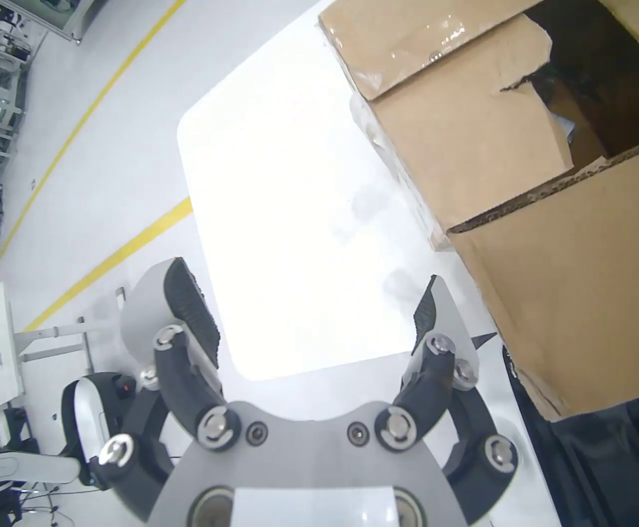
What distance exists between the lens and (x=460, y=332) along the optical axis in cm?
9.0

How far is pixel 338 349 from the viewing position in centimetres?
37.0

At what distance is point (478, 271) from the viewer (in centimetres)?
15.4

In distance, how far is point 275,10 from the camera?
1.16 metres

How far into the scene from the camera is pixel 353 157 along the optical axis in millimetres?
364

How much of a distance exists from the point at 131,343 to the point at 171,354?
23 millimetres

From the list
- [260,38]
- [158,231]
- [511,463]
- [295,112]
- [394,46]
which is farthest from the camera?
[158,231]

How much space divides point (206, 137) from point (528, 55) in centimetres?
52.5

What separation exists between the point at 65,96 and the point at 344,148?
353.4 centimetres

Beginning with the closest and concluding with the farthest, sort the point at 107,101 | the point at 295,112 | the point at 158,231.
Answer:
the point at 295,112
the point at 158,231
the point at 107,101

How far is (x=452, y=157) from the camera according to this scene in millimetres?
167

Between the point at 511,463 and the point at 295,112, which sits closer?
the point at 511,463

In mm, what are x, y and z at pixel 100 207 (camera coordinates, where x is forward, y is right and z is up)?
(1788, -1654, 460)

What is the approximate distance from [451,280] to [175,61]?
6.816 feet

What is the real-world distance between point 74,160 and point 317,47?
276.6 cm

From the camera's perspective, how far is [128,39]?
5.654 feet

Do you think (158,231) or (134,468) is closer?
(134,468)

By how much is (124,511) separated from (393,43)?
2925 millimetres

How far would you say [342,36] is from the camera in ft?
0.66

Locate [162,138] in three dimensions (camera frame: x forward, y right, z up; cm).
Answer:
(148.9, -95.8, 82.6)

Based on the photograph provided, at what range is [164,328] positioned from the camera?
0.08 m

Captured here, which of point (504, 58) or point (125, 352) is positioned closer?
point (504, 58)

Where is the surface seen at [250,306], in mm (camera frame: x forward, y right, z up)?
(441, -113, -73)
